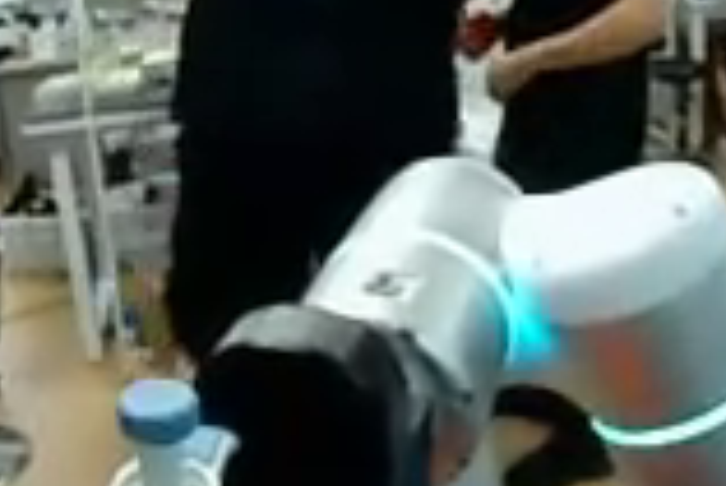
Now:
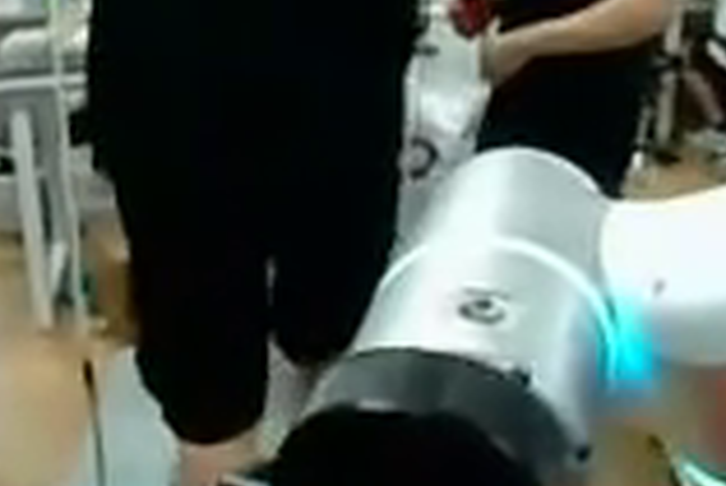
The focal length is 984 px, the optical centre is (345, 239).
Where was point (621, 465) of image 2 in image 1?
hidden
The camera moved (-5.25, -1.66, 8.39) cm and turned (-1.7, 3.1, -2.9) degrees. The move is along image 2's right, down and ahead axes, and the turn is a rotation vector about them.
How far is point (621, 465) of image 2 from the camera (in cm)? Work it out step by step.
Same point in image 1: hidden, so can't triangulate
Estimated depth ≈ 211.1 cm
